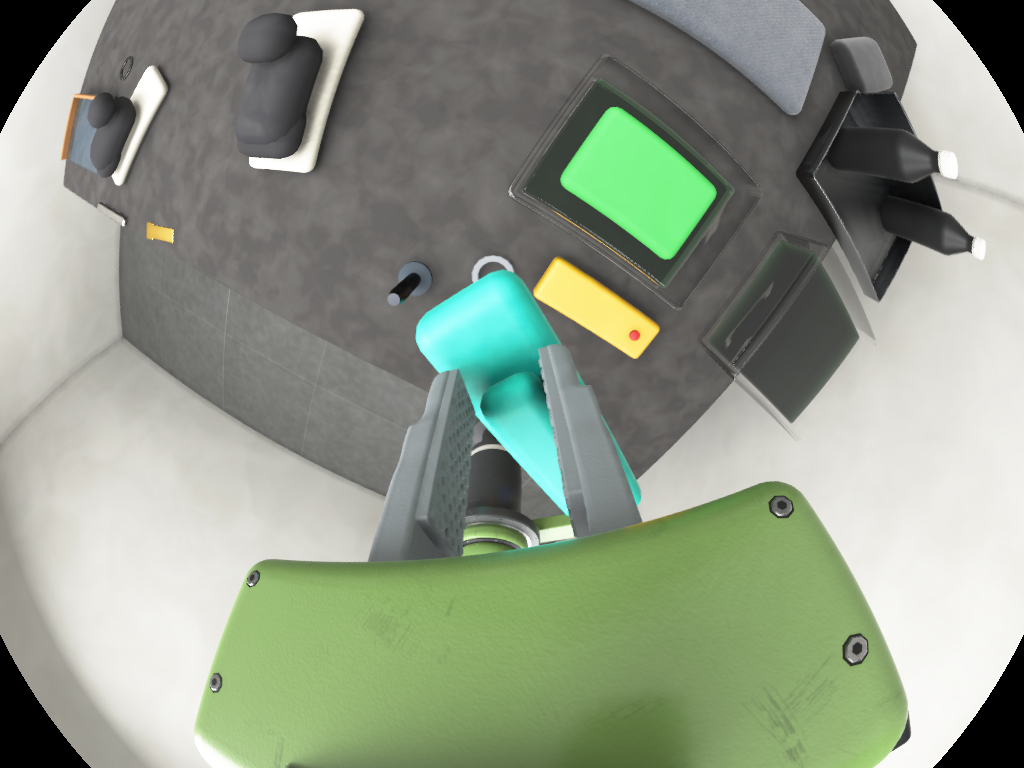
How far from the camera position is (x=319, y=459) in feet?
5.72

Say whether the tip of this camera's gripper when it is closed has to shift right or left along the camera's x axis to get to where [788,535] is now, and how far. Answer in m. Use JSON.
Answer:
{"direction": "right", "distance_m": 0.041}

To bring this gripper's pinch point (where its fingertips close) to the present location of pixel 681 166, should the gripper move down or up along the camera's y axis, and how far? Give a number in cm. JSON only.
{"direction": "up", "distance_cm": 25.8}

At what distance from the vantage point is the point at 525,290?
13.1cm

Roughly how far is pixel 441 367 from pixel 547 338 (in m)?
0.05

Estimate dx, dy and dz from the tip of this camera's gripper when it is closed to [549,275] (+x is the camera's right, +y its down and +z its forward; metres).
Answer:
(0.055, -0.142, 0.310)

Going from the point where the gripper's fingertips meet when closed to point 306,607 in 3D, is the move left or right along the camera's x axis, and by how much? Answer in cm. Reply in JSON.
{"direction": "left", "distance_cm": 3.1}

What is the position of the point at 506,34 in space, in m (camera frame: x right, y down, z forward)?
(-0.007, -0.468, 0.289)

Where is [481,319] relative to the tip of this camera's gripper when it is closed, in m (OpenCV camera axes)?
(-0.009, -0.017, -0.017)

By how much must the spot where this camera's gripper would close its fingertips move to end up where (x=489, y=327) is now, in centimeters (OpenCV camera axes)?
(-0.6, -1.4, -1.5)

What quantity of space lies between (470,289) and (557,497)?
0.11m

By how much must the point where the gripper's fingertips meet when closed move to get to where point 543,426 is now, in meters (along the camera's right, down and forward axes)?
(0.016, 0.025, -0.009)

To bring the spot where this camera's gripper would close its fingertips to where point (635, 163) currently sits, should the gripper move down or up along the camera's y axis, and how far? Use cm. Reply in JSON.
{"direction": "up", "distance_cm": 25.2}

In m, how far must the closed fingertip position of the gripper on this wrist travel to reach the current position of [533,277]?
0.37

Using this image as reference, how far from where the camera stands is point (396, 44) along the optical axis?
28.9 cm

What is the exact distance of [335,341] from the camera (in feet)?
1.75

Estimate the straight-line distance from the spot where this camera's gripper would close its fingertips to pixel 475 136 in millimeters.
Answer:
397

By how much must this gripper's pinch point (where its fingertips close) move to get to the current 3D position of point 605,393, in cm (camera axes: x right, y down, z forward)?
(16.7, 2.4, 44.2)

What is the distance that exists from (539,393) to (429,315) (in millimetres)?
55

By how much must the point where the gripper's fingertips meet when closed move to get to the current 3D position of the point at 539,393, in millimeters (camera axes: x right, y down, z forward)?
(14, 11, -14)
